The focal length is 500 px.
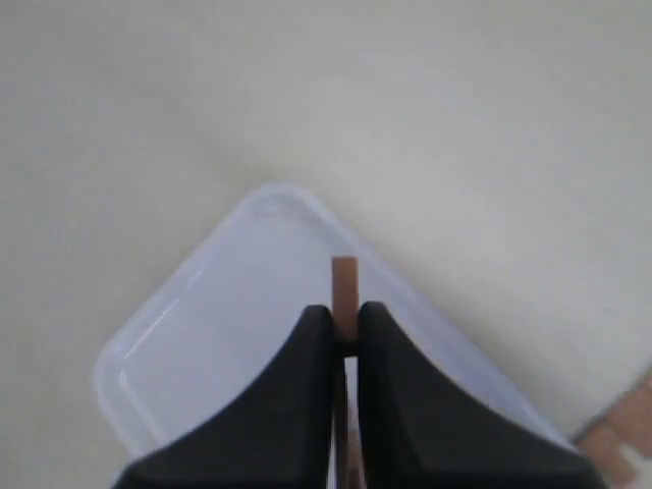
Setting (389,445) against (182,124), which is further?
(182,124)

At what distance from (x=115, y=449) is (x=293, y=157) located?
0.206m

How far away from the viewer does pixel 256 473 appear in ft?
0.172

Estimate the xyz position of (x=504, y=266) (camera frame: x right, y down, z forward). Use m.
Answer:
(0.093, 0.021, 0.261)

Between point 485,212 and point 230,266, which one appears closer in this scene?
point 485,212

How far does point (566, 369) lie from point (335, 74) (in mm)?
203

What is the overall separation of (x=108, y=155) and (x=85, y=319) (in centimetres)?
10.8

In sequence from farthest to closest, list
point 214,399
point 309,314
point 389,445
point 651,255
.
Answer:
point 214,399 > point 651,255 > point 309,314 > point 389,445

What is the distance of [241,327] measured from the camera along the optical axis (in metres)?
0.294

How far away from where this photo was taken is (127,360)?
31.2cm

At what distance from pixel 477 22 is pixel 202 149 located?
0.179 m

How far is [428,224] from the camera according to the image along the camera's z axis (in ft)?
0.901

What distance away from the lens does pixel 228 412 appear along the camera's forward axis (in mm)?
71

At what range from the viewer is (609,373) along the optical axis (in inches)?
9.51

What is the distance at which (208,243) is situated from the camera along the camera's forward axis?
30.7cm

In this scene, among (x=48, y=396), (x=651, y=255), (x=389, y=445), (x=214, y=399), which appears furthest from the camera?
(x=48, y=396)

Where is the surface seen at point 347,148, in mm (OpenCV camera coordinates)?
(13, -45, 293)

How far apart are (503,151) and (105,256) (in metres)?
0.251

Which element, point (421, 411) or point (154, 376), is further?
point (154, 376)

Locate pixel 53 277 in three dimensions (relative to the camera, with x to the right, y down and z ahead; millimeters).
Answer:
(-179, 35, 335)

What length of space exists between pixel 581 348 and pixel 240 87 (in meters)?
0.241

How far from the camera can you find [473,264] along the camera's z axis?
0.266 m

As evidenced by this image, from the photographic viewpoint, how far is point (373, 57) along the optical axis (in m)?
0.297
